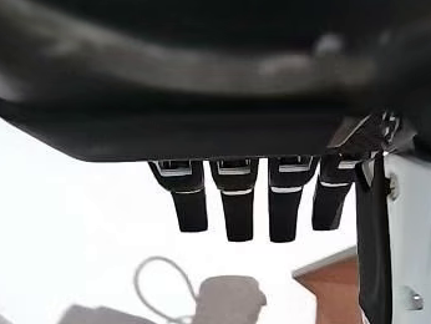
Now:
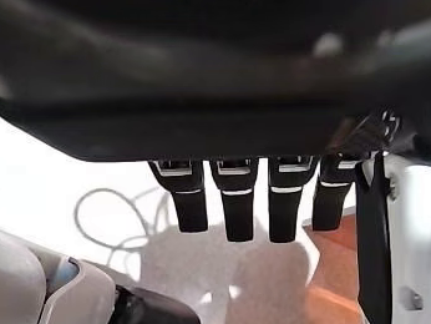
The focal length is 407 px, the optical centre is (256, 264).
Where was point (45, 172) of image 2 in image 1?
[54, 297]
